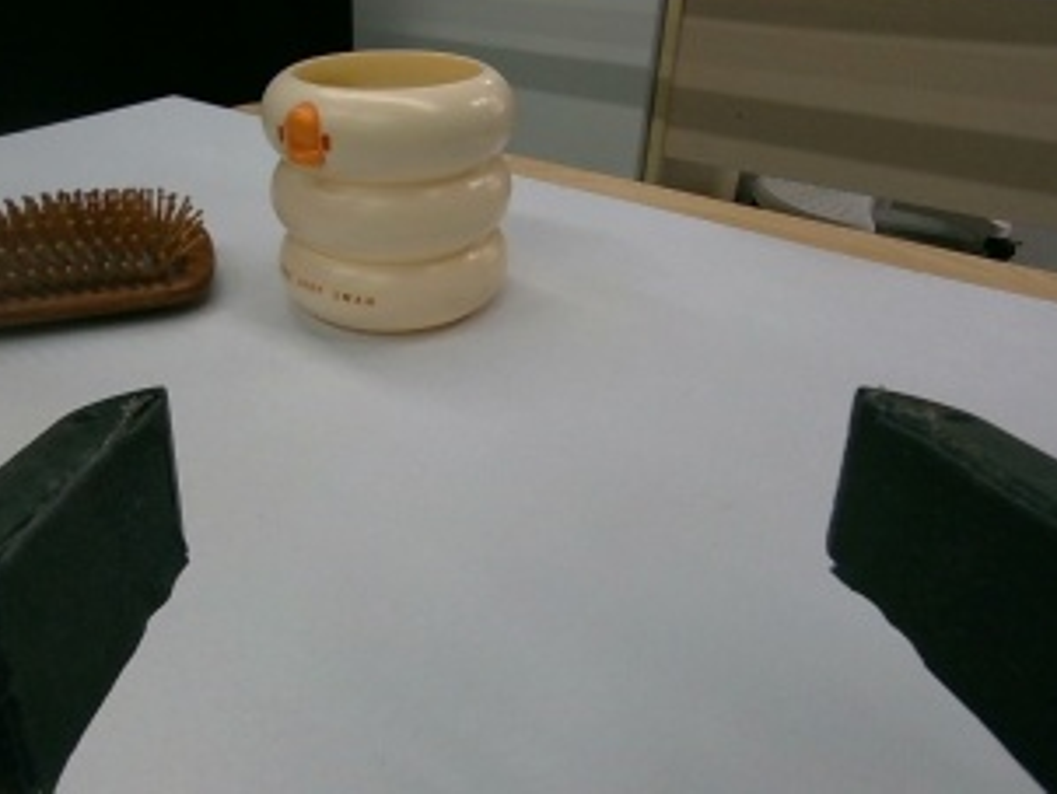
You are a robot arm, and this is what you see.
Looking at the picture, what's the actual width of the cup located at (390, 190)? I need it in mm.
Around 98 mm.
